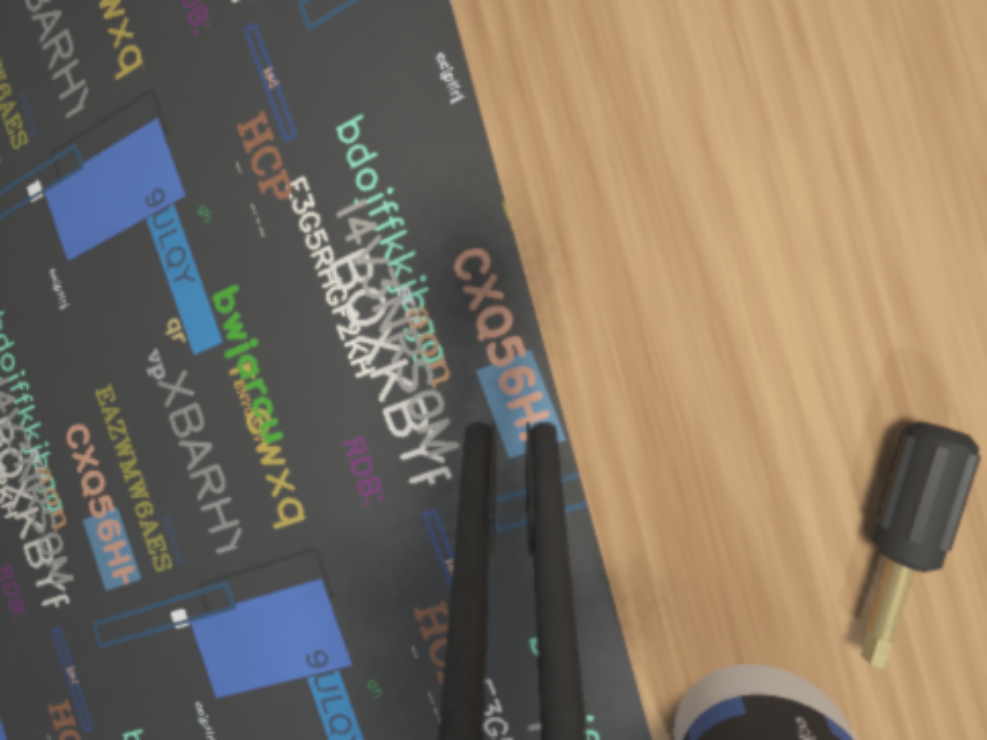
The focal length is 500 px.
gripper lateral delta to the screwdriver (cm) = right by 13.1
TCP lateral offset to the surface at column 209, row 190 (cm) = left by 14.7
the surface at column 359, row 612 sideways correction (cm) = left by 7.0
